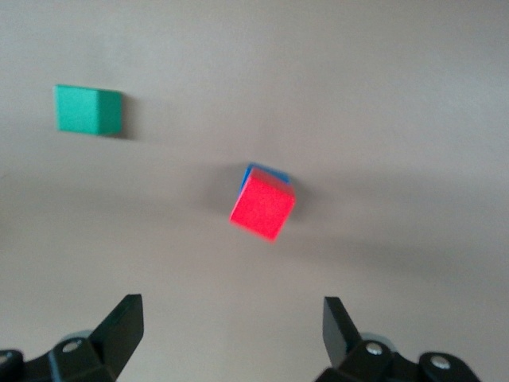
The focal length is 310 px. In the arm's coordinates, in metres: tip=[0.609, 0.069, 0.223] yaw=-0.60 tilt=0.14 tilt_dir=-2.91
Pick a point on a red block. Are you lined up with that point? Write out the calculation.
Red block: pixel (262, 205)
Spot straight below the gripper: (258, 219)
Offset right in the image ≈ 0.005 m
Offset up in the image ≈ 0.014 m
Image right, in the arm's axes = (cos(yaw), sin(yaw)) = (cos(-0.60), sin(-0.60)) = (0.825, -0.565)
Image up, in the arm's axes = (-sin(yaw), cos(yaw)) = (0.565, 0.825)
Move = offset right · image right + offset up · image up = 0.005 · (0.825, -0.565) + 0.014 · (0.565, 0.825) = (0.012, 0.009) m
Goal = tip + move = (0.609, 0.069) + (0.012, 0.009) = (0.621, 0.078) m
Length of the move = √(0.012² + 0.009²) = 0.015 m
Lined up (within 0.02 m)? 0.015 < 0.02, so yes
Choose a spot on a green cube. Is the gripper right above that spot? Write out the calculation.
Green cube: pixel (88, 110)
Spot straight below the gripper: (258, 219)
Offset right in the image ≈ -0.179 m
Offset up in the image ≈ 0.109 m
Image right, in the arm's axes = (cos(yaw), sin(yaw)) = (cos(-0.60), sin(-0.60)) = (0.825, -0.565)
Image up, in the arm's axes = (-sin(yaw), cos(yaw)) = (0.565, 0.825)
Move = offset right · image right + offset up · image up = -0.179 · (0.825, -0.565) + 0.109 · (0.565, 0.825) = (-0.086, 0.191) m
Goal = tip + move = (0.609, 0.069) + (-0.086, 0.191) = (0.523, 0.260) m
Length of the move = √((-0.086)² + 0.191²) = 0.209 m
Lined up (within 0.02 m)? 0.209 ≥ 0.02, so no
